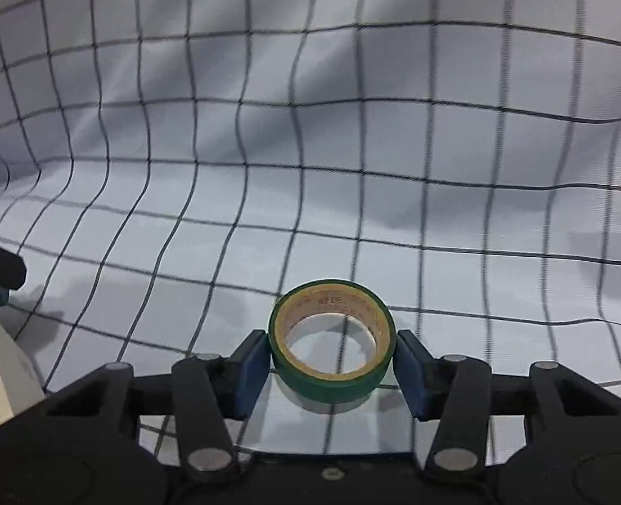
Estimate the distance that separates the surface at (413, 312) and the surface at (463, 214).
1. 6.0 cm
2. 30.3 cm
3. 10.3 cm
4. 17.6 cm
1.
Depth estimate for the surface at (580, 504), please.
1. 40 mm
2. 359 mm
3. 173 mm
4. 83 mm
1.
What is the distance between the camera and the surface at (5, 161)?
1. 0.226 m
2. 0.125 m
1.
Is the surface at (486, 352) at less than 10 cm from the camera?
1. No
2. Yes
1.
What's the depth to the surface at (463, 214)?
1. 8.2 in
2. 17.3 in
1.
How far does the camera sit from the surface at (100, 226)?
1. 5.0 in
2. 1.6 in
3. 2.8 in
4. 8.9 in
4.
